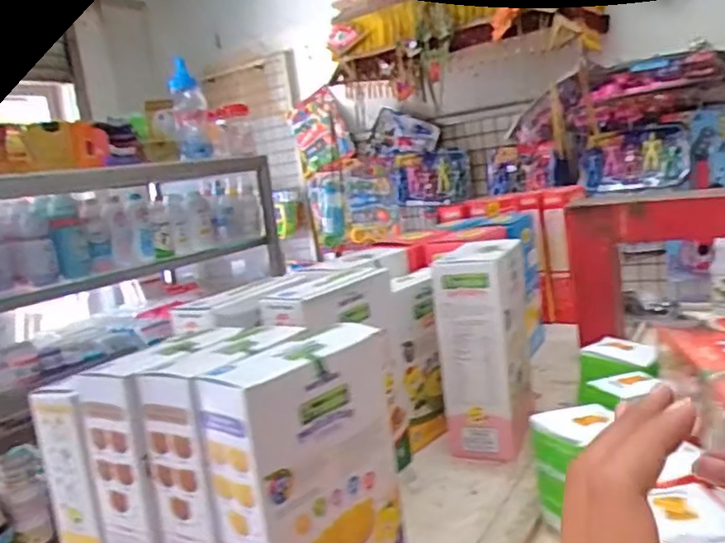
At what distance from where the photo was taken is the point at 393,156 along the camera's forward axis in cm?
230.9

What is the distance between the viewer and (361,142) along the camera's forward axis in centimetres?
234.5

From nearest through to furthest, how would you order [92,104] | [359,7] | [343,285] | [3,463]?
[343,285] < [3,463] < [359,7] < [92,104]

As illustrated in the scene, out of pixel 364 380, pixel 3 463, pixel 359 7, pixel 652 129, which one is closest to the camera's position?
pixel 364 380

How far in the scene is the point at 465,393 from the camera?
0.528 m

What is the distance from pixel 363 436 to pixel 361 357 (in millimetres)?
44

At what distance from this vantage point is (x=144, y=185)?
219.5 cm

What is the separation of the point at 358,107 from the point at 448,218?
1397 mm

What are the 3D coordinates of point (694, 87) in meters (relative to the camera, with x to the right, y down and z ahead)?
(0.877, -0.486, 1.689)

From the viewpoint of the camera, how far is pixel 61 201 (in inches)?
60.70

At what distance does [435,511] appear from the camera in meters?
0.459

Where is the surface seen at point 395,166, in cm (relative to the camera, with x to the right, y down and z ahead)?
(11.6, -37.4, 226.8)

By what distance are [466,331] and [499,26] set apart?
137.4 cm

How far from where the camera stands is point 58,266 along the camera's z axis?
1489mm

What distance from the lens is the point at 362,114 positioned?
217.5cm

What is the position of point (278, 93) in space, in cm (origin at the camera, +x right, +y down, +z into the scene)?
(-35.2, -74.7, 268.1)

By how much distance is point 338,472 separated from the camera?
0.334 metres

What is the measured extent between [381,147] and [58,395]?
2.061m

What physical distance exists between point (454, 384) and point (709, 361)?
0.223 m

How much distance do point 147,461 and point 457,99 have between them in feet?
5.500

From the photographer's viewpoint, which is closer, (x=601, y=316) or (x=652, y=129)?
(x=601, y=316)

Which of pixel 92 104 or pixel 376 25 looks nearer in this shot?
pixel 376 25
